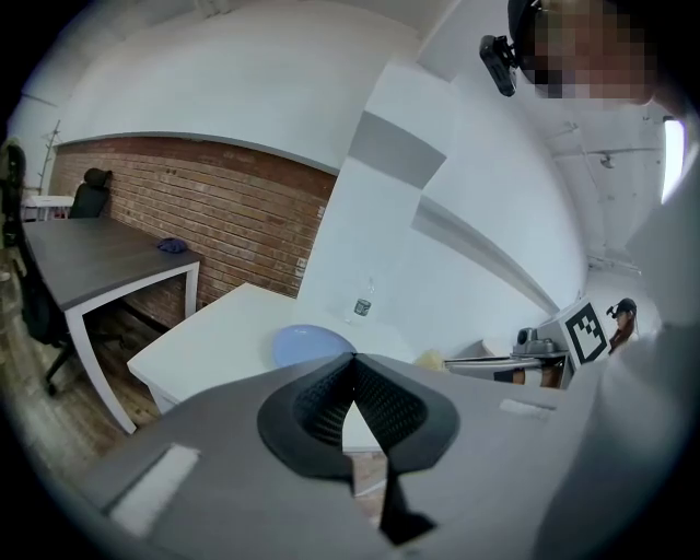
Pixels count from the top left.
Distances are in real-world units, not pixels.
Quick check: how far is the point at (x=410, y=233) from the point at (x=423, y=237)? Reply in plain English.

Around 0.103 m, point to point.

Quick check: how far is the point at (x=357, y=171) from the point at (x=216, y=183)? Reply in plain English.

Around 0.834 m, point to point.

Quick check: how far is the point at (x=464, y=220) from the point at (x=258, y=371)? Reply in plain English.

Around 1.188 m, point to point.

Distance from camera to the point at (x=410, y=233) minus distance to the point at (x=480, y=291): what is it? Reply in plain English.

I'd say -0.216 m.

